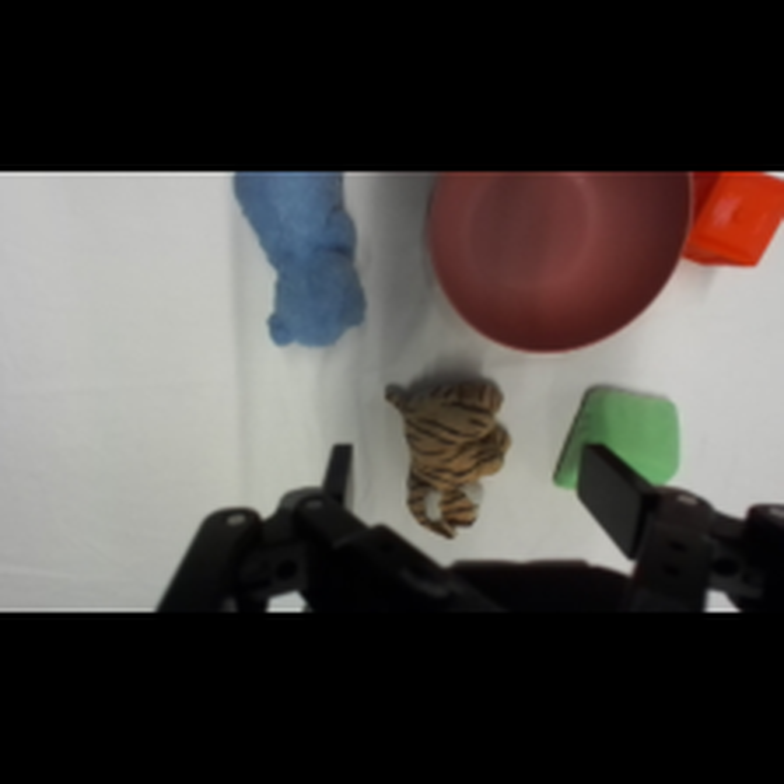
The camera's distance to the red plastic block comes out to 290 mm.
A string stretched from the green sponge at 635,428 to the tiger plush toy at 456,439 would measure 153 mm.
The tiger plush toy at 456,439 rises 75 mm from the tabletop.
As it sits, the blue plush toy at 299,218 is 71 mm tall.
